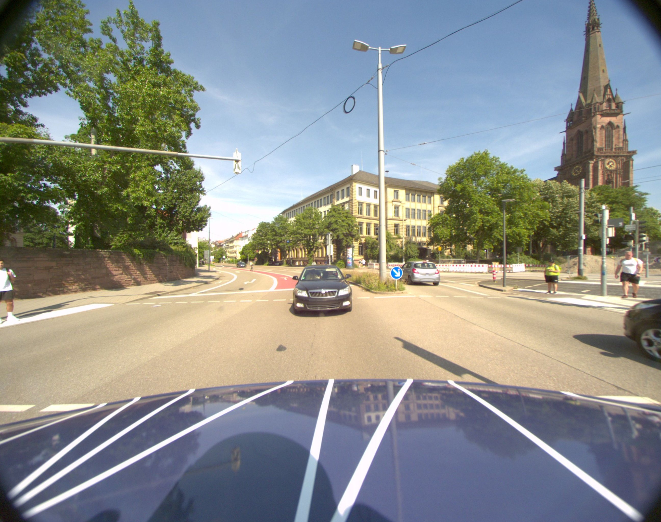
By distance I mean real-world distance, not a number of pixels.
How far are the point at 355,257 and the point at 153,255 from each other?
39.2 m

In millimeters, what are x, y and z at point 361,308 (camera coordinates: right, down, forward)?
(1031, 1557, 8038)

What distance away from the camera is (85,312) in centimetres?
884

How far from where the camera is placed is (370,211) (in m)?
54.9

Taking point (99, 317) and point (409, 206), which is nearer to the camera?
point (99, 317)

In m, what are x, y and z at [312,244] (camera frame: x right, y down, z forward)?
(-4.58, -4.60, 54.41)

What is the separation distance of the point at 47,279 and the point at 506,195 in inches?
1977

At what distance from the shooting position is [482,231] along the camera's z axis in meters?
47.5

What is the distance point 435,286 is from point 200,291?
14.6 metres

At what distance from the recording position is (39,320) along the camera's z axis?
7.67 meters

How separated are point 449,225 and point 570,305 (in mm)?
36858

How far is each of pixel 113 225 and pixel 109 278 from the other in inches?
130

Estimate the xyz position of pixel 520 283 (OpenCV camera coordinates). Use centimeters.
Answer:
(1276, 137, 1574)

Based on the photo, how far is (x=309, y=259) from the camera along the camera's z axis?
56846 mm

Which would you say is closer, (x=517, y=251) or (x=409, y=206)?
(x=517, y=251)

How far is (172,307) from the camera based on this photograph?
9585 mm

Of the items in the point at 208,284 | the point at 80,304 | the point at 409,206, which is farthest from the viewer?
the point at 409,206

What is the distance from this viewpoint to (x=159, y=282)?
715 inches

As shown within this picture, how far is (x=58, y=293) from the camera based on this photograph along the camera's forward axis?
11566 mm

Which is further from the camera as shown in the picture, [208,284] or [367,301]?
[208,284]

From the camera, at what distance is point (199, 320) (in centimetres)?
717

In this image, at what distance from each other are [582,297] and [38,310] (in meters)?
22.1

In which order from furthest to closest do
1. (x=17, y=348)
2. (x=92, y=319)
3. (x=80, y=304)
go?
(x=80, y=304)
(x=92, y=319)
(x=17, y=348)
